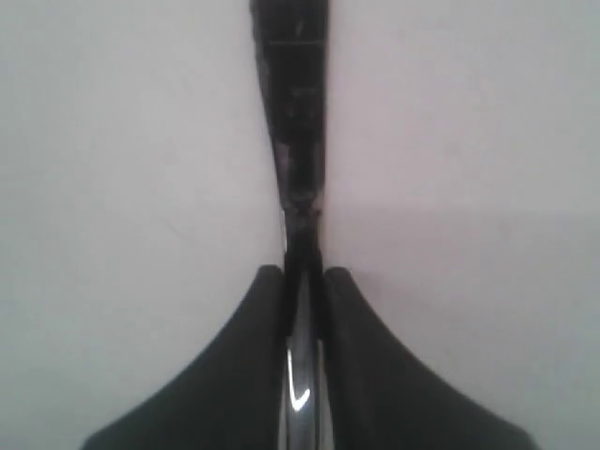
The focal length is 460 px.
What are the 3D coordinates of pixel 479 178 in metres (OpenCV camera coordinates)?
(0.044, -0.006, 0.112)

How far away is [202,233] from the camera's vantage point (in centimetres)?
12.7

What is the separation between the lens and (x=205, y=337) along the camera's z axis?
0.447ft

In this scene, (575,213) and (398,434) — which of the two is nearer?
(398,434)

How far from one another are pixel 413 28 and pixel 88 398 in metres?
0.146

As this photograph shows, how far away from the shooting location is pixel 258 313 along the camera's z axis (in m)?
0.098

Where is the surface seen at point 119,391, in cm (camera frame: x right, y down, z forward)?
(-5.7, 5.9, 14.8)

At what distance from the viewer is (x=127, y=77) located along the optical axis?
0.118 metres

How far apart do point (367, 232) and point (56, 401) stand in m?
0.118

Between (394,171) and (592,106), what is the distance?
4.6 cm

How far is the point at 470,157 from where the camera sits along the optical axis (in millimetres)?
111

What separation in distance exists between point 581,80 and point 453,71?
28mm

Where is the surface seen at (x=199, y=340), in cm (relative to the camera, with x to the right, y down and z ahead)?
(-2.9, 4.0, 13.7)

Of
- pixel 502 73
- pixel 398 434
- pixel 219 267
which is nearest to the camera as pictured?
pixel 398 434

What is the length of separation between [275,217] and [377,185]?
0.028 metres

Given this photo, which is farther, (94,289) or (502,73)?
(94,289)

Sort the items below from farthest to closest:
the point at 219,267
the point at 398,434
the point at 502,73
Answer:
the point at 219,267 > the point at 502,73 > the point at 398,434

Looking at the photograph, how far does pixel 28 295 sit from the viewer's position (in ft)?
0.469

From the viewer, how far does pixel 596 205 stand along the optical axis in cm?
11.0

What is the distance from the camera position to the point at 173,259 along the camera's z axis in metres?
0.131

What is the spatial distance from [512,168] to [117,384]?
0.431 ft

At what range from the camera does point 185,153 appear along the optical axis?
122mm

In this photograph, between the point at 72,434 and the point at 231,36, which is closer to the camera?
the point at 231,36
